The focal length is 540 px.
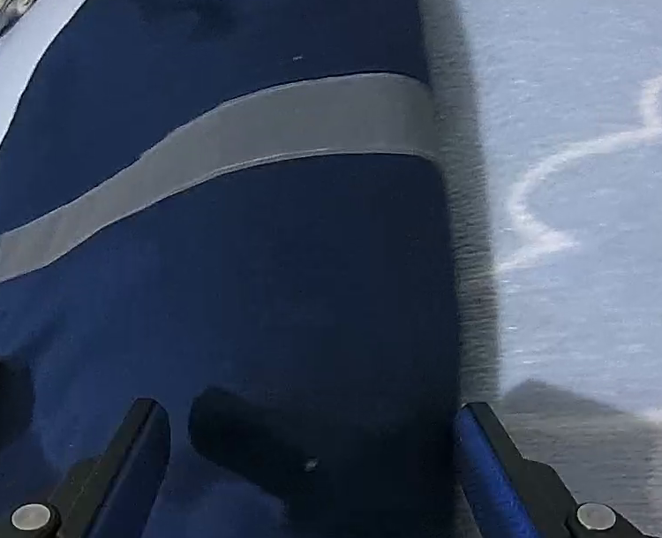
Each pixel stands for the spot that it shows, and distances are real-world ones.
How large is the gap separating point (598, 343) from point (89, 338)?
0.156 metres

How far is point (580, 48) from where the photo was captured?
0.488ft

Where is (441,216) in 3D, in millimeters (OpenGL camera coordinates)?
(30, 14, -143)

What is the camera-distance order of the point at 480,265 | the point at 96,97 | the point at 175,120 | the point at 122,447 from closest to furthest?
the point at 122,447
the point at 480,265
the point at 175,120
the point at 96,97

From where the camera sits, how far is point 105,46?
0.210 m

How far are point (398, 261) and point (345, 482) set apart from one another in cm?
5.5

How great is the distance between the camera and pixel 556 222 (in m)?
0.139

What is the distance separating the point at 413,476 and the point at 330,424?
0.92 inches

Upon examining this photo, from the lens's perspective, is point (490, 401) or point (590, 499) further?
point (490, 401)

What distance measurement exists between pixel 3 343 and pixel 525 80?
9.26 inches

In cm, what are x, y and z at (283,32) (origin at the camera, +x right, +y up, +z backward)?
(-1.4, 7.5, -16.0)

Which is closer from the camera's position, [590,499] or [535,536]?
[535,536]

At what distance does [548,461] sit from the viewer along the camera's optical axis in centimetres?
12.2

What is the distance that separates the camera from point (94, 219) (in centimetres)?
18.5

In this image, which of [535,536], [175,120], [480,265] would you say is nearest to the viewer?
[535,536]

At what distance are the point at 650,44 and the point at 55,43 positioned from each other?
0.856ft

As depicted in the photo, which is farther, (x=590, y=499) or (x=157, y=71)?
(x=157, y=71)

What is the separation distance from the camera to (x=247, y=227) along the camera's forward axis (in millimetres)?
142

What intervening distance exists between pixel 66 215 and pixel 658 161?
0.208 meters

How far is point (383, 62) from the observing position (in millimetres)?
151

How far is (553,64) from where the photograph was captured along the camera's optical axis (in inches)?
6.00

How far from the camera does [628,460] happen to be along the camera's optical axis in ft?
0.363

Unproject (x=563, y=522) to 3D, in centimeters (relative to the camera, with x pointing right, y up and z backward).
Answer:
(3.7, -4.0, -7.4)
